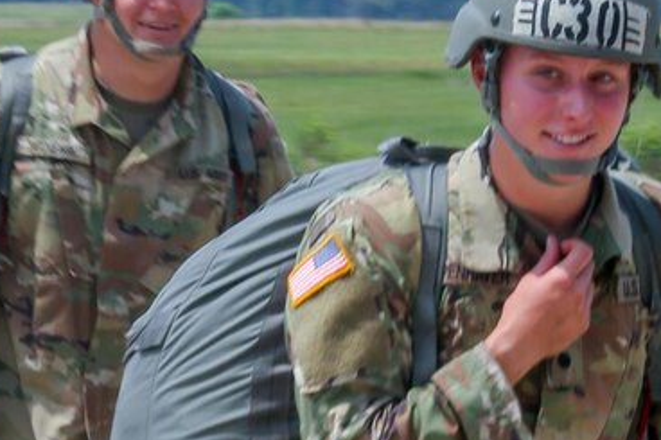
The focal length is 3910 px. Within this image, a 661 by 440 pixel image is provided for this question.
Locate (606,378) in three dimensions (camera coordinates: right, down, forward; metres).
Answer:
(0.32, 0.19, 4.60)

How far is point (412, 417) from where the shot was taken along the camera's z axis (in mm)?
4349

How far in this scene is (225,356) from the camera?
477cm

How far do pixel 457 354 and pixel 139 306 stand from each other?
2.48 m

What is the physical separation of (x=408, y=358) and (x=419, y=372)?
0.02 m

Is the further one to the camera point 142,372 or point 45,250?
point 45,250

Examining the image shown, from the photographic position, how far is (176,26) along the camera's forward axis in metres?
7.00

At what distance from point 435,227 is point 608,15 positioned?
0.31m

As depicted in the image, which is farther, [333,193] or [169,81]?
[169,81]

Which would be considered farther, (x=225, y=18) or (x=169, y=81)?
(x=225, y=18)

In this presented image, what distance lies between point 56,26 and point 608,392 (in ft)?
234

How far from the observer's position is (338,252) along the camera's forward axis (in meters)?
4.40

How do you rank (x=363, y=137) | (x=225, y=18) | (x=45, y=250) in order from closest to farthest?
1. (x=45, y=250)
2. (x=363, y=137)
3. (x=225, y=18)

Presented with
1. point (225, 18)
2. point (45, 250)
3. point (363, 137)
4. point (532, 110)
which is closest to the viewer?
point (532, 110)

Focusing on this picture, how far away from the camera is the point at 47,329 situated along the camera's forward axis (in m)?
6.96

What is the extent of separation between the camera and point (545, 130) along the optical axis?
14.6 ft

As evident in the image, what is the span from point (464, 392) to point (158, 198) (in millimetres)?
2721

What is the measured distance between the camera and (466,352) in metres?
4.44

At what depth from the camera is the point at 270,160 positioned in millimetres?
7250

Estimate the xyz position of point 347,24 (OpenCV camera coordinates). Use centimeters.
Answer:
(35, -396, 7915)

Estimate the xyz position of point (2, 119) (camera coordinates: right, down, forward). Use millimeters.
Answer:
(-586, -180, 7002)

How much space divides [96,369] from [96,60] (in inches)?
23.6

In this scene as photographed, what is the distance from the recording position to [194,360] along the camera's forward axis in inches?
189
